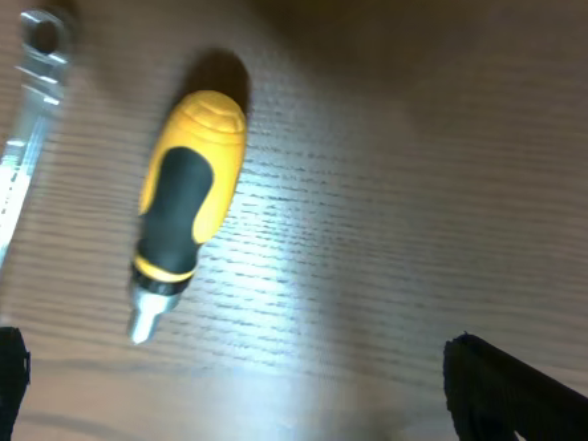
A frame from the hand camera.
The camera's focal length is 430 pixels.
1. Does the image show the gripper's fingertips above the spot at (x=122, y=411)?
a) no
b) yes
b
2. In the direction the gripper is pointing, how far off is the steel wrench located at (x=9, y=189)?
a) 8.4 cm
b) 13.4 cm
a
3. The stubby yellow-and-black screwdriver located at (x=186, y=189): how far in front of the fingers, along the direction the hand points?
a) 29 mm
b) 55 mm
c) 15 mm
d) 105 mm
b
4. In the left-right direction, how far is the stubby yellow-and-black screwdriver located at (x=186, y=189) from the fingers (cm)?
Left: 1.5 cm.
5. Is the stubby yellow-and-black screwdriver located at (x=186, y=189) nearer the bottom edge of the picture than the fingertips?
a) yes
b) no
b
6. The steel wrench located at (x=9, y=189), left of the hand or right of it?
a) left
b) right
a
